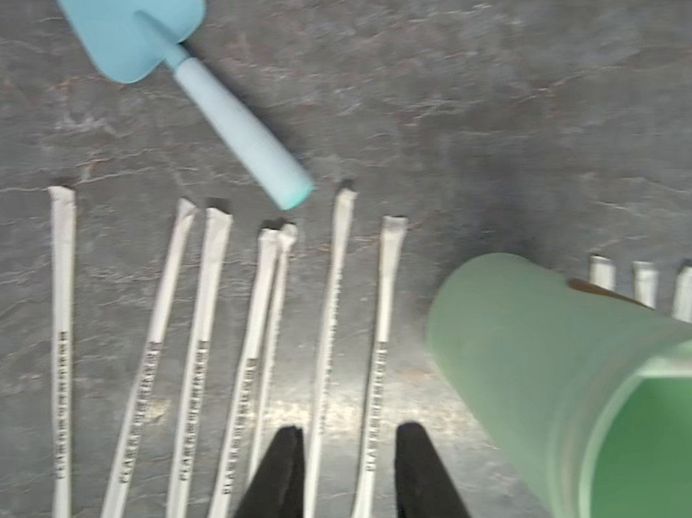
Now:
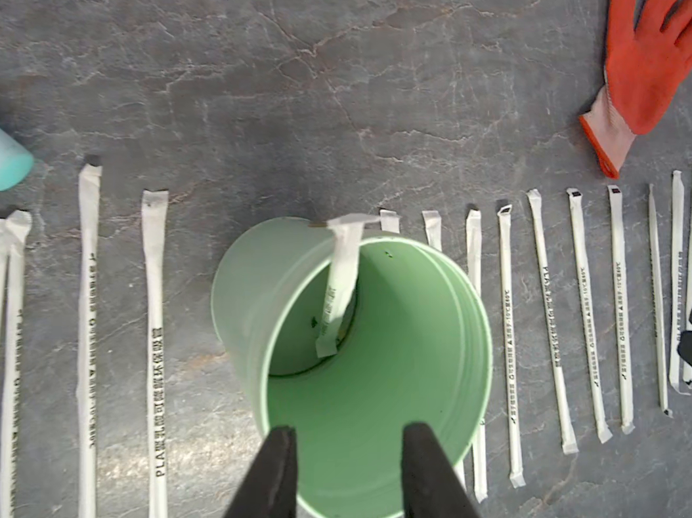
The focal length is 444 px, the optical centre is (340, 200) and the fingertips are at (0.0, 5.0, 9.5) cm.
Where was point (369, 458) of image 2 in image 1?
out of view
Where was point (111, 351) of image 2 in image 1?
[342, 355]
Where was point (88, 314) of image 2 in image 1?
[330, 321]
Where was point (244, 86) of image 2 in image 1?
[482, 123]
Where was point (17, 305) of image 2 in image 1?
[278, 305]
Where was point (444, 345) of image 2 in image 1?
out of view
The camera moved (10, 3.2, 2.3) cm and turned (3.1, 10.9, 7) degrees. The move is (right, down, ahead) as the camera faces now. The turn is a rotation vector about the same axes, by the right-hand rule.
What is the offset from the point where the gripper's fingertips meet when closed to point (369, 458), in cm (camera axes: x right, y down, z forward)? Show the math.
In image 1: out of view, so can't triangulate
Depth ≈ 21.2 cm
Right of the camera ≈ 1.4 cm
Down from the camera ≈ 11.6 cm
Offset = (right, down, depth) − fingertips = (1.4, 11.6, 21.2) − (0.0, 5.0, 9.5) = (1.4, 6.6, 11.7) cm
Between the fingers? no
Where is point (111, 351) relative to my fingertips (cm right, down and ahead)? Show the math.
In image 1: (342, 355)
Lens distortion: small
Corrected for the turn = (342, 355) rotated by (-3.1, -10.9, -7) degrees = (277, 389)
Shift in x = 277 − 111 = 166 px
Pixels from centre = 277 − 340 = -63 px
Depth = (focal length × move right − pixels from centre × move ahead) / shift = (444 × 10 − (-63) × 2.3) / 166 = (4440 − (-144.9)) / 166 = 4584.9 / 166 = 27.6 cm
Right of the camera ≈ -14.3 cm
Down from the camera ≈ 8.9 cm
Offset = (right, down, depth) − fingertips = (-14.3, 8.9, 27.6) − (0.0, 5.0, 9.5) = (-14.3, 3.9, 18.1) cm
Between the fingers? no
